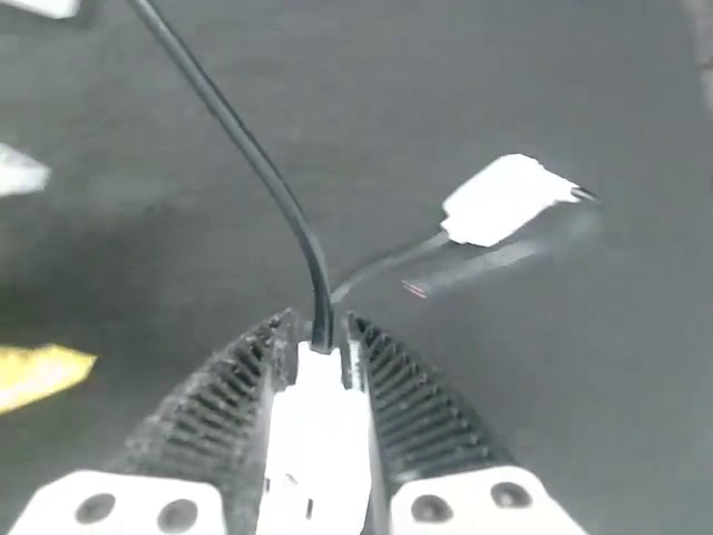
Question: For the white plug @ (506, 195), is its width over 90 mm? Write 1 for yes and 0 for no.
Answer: 0

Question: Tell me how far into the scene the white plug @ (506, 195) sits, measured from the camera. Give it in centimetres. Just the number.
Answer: 29.6

